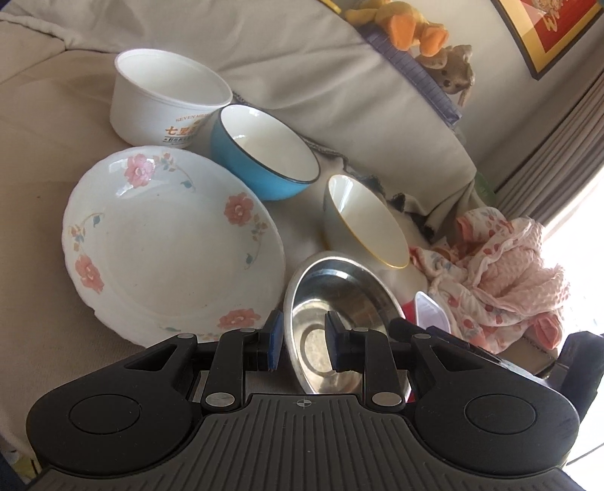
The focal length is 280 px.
- what is distance of the steel bowl @ (340, 298) to the camera
A. 29.7 centimetres
B. 42.8 centimetres
C. 61.8 centimetres
D. 89.2 centimetres
- A.
- From the camera's point of view, which is nearer: the spot at (440, 378) or the spot at (75, 343)?
A. the spot at (75, 343)
B. the spot at (440, 378)
- B.
- Looking at this photo, what's the depth of the spot at (173, 34)?
A. 38.4 centimetres
B. 20.3 centimetres
C. 10.7 centimetres
- A.
- The spot at (385, 133): more than 100 centimetres from the lens or not?
A. No
B. Yes
- A.
- Compare the spot at (234, 272) with the spot at (535, 166): which one is closer to the camera?
A. the spot at (234, 272)
B. the spot at (535, 166)
- A.
